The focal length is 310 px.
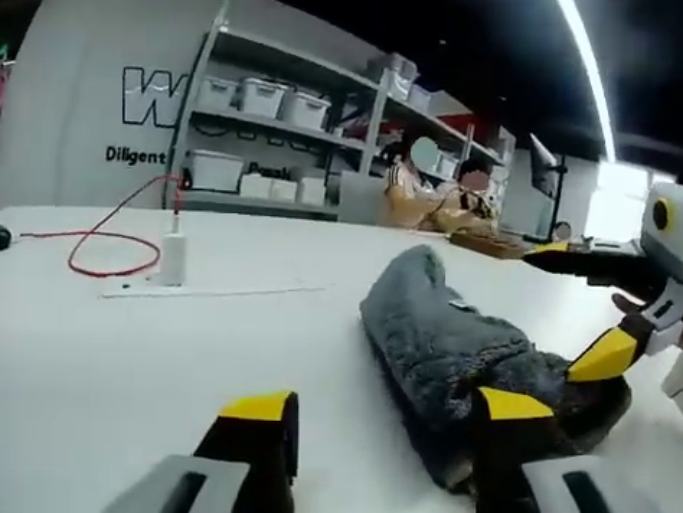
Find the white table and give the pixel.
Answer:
(45, 346)

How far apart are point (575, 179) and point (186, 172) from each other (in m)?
5.875

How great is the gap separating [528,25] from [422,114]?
1.495 metres

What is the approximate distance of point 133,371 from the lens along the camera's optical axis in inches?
6.32

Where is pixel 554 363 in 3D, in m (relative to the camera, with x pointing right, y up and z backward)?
(0.125, -0.065, -0.142)

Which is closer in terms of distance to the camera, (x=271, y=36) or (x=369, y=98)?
(x=271, y=36)

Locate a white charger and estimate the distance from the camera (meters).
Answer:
[175, 260], 0.302 meters

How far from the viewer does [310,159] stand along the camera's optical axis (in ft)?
9.512

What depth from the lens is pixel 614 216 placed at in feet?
11.910

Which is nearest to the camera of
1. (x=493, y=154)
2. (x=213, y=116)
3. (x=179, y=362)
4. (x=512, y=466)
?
(x=512, y=466)

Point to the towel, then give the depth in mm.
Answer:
[470, 353], 152 mm

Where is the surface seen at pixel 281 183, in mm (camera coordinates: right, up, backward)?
(-494, 586, -2408)

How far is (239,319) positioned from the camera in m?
0.273

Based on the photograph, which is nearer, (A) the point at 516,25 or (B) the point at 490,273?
(B) the point at 490,273

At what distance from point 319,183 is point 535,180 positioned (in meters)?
1.733

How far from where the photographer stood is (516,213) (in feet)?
15.220

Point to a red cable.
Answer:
(110,248)

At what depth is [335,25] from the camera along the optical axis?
245.6cm

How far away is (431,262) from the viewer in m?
0.300

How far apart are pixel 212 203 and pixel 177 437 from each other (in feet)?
7.539

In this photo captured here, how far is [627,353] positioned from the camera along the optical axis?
0.107 metres
